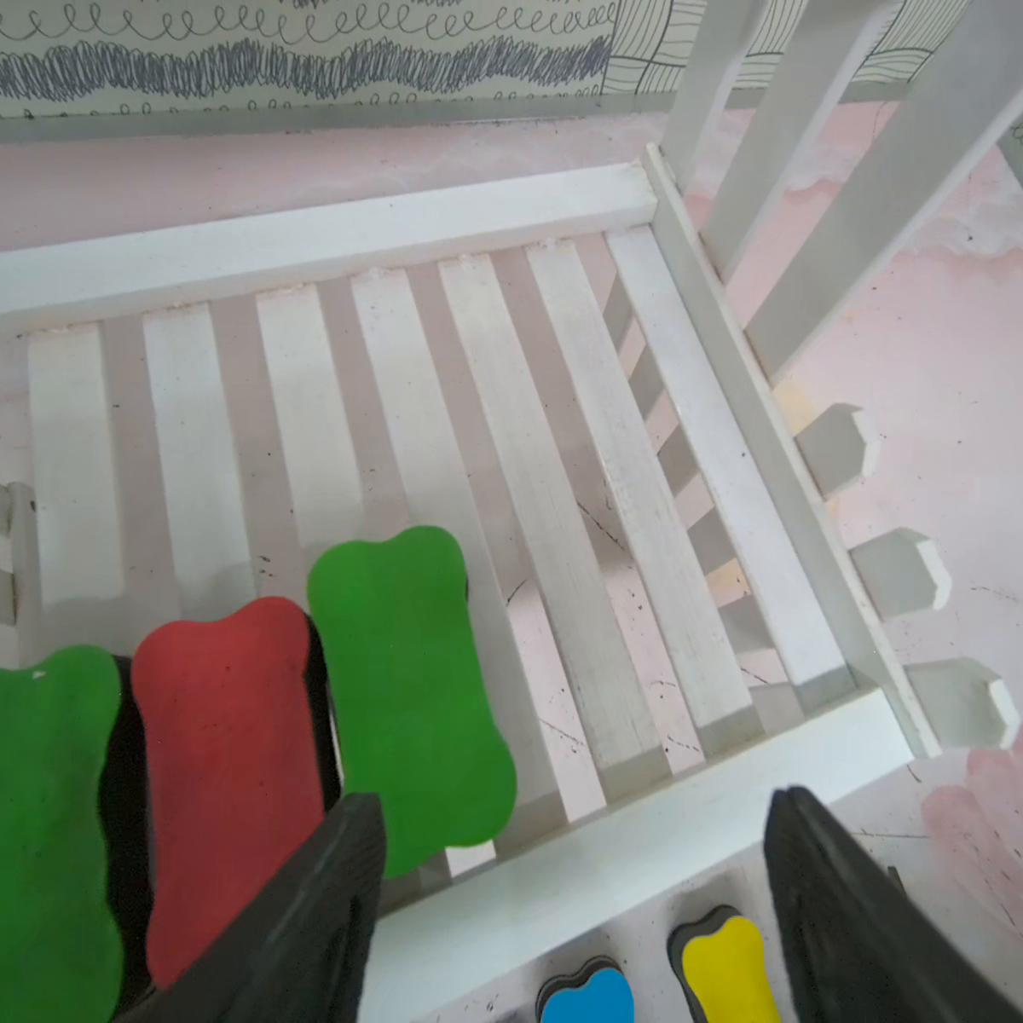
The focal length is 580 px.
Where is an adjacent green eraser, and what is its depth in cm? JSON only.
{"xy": [424, 751], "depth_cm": 13.1}
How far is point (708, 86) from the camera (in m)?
0.18
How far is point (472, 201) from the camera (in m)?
0.20
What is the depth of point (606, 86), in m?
0.45
